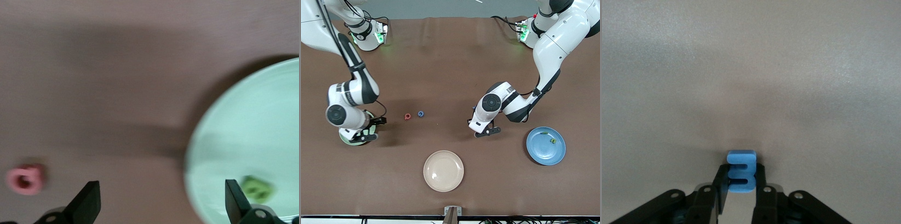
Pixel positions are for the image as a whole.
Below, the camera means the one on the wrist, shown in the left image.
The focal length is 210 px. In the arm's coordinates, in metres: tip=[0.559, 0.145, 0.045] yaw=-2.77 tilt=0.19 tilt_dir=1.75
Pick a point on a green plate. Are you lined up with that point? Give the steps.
Green plate: pixel (273, 117)
Where the gripper would land: (166, 153)
Offset right in the image: about 0.097 m
Offset up in the image: about 0.039 m
Image right, in the arm's axes = (cos(yaw), sin(yaw)) = (cos(-2.77), sin(-2.77)) = (-0.932, -0.363)
Image up, in the arm's axes = (-sin(yaw), cos(yaw)) = (0.363, -0.932)
Move = offset right * image right + offset up * image up = 0.097 * (-0.932, -0.363) + 0.039 * (0.363, -0.932) = (-0.076, -0.072) m
Goal = tip + move = (0.559, 0.145) + (-0.076, -0.072) = (0.483, 0.073) m
Length of the move = sqrt((-0.076)^2 + (-0.072)^2) = 0.105 m
Lined up (within 0.02 m)? 0.105 >= 0.02, so no
